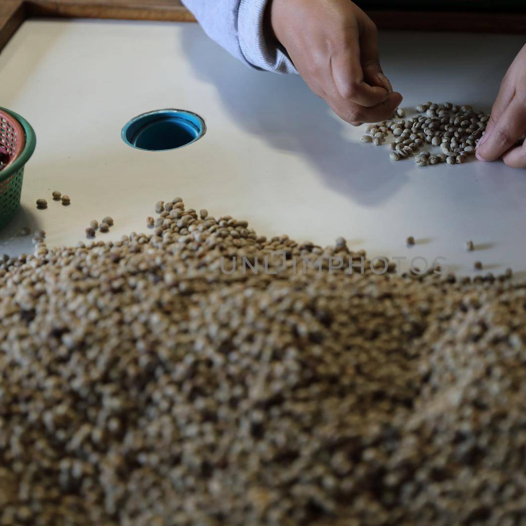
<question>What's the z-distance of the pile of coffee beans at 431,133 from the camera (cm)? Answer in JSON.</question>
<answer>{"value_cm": 103.1}</answer>
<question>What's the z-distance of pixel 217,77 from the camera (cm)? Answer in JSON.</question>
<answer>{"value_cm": 114.2}</answer>
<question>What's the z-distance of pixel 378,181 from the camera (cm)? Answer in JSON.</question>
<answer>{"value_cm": 99.3}</answer>
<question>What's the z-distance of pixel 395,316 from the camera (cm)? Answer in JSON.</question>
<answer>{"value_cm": 80.8}</answer>
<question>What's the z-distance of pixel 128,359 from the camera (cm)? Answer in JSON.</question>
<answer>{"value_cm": 76.9}</answer>
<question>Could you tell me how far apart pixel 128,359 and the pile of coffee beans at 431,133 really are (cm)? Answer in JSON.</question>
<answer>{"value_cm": 39.6}</answer>
